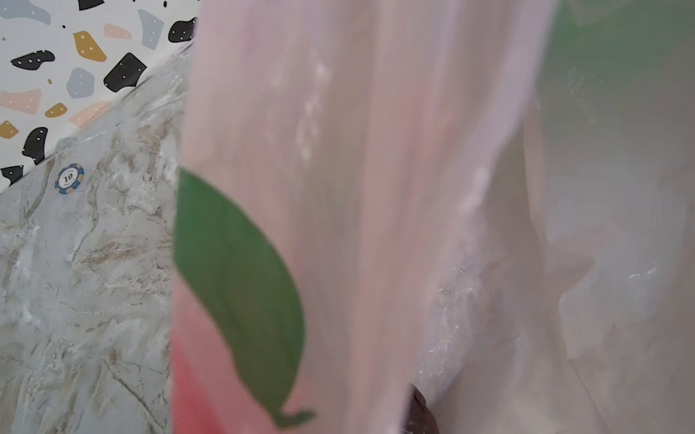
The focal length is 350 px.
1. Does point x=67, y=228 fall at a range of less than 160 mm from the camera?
no
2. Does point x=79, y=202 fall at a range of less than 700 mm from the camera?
yes
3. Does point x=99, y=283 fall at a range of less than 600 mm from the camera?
yes
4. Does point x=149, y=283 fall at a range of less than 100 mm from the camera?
no
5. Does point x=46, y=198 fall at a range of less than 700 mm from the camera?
yes
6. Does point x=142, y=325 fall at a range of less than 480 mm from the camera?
yes
